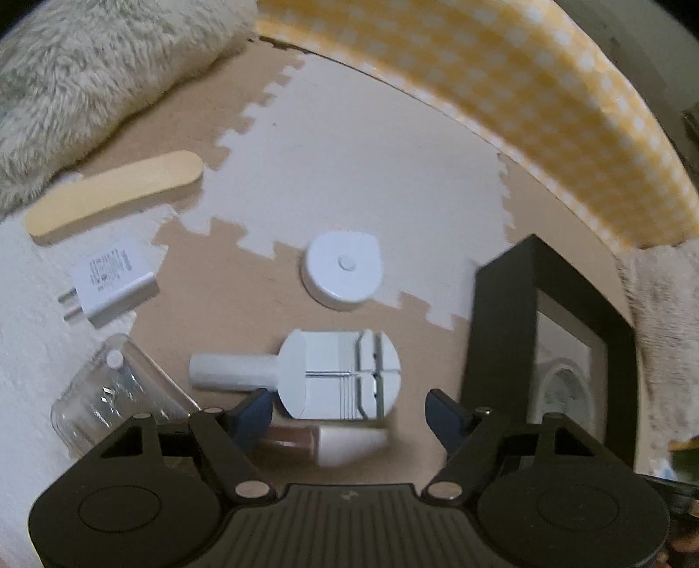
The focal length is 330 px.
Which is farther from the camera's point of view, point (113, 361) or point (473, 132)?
point (473, 132)

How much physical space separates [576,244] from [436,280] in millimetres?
308

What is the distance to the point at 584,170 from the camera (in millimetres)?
343

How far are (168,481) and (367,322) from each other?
6.77 inches

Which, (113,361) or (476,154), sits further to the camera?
(476,154)

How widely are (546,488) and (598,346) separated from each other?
344 millimetres

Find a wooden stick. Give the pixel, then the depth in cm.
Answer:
(114, 197), 16.1 cm

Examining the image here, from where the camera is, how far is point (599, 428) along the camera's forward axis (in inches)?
10.06

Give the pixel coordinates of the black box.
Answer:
(538, 332)

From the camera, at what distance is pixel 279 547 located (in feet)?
0.146

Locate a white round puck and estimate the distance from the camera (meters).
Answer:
[343, 271], 0.203 meters

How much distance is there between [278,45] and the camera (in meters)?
0.294

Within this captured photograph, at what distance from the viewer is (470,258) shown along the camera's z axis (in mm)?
277

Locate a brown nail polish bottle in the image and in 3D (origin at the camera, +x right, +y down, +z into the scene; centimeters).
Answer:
[323,441], at (-1.2, 6.0, 15.2)

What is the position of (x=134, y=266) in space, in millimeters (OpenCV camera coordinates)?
(-116, -28, 148)

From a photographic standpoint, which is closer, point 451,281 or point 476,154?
point 451,281

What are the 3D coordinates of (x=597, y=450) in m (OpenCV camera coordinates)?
(0.070, 0.037, 0.066)

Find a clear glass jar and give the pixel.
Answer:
[109, 402]

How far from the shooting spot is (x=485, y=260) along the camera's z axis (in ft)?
0.935

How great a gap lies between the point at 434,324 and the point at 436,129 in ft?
0.831

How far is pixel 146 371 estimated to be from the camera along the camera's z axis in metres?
0.156

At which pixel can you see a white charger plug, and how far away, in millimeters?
(114, 284), 141 millimeters

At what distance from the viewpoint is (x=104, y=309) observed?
13.9 cm
